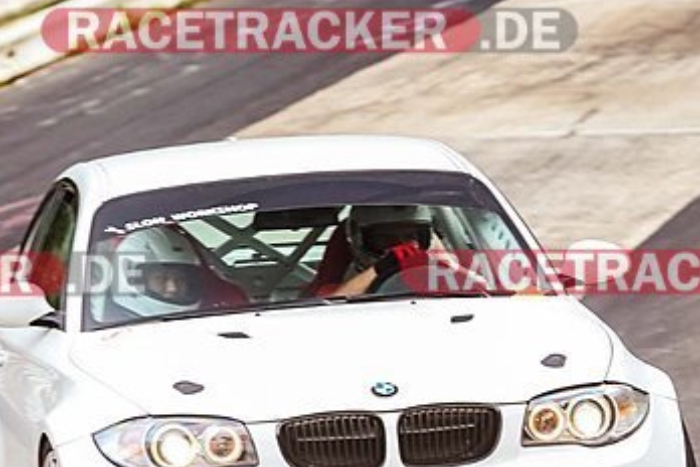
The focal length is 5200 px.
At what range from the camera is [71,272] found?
18398mm

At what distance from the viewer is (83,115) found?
36.9m

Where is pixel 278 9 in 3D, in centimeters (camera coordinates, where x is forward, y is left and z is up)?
(4034, 55, 174)

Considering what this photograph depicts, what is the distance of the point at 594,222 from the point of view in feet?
98.7

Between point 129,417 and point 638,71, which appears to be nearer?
point 129,417

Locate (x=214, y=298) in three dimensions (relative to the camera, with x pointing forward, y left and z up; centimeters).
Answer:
(1764, 46, -22)

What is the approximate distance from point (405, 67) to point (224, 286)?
1977 centimetres

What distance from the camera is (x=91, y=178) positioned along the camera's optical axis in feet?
63.2

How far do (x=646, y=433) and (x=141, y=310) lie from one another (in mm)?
2391

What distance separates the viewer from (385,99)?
35838 mm

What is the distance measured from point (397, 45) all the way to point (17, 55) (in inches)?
125

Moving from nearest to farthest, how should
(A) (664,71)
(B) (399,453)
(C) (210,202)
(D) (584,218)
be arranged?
(B) (399,453) < (C) (210,202) < (D) (584,218) < (A) (664,71)

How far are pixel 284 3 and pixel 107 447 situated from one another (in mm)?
24905

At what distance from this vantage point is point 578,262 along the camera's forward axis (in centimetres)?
2820

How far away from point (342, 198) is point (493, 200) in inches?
25.0

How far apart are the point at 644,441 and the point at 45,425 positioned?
1988mm

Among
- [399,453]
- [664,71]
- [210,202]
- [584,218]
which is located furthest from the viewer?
[664,71]

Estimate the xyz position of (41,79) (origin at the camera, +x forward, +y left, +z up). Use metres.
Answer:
(39.29, 2.33, 1.16)

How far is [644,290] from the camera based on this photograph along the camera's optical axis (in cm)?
2769

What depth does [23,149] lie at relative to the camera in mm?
35744

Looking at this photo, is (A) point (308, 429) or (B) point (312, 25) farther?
(B) point (312, 25)

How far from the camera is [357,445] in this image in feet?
50.9

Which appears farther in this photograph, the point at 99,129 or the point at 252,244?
the point at 99,129
